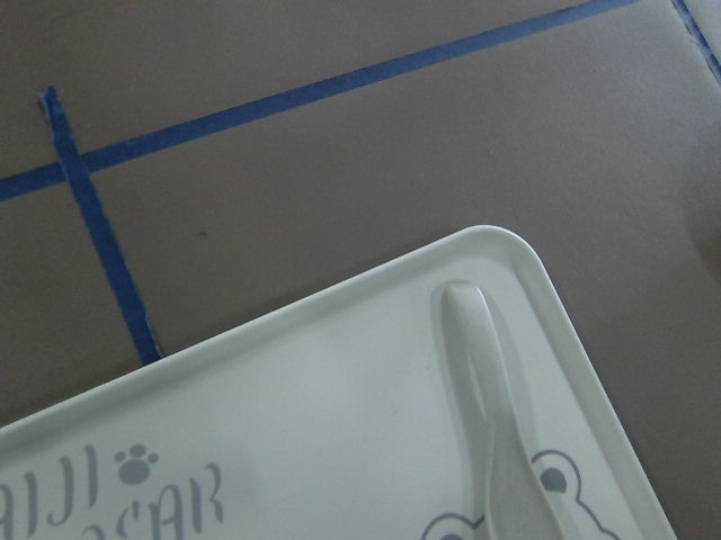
Prompt: What's the camera depth reading for the surface at x=220, y=420?
Response: Around 23.0 cm.

Prompt: What's the straight distance from the surface at x=302, y=79 over to the surface at x=659, y=471?
Response: Around 28.5 cm.

Prompt: How far is the surface at x=597, y=440 from me, looking through this camera?
Response: Around 27.1 cm.

